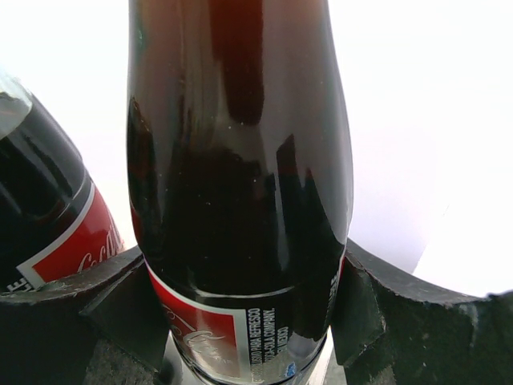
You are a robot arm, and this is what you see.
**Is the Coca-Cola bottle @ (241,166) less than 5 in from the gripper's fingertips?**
Yes

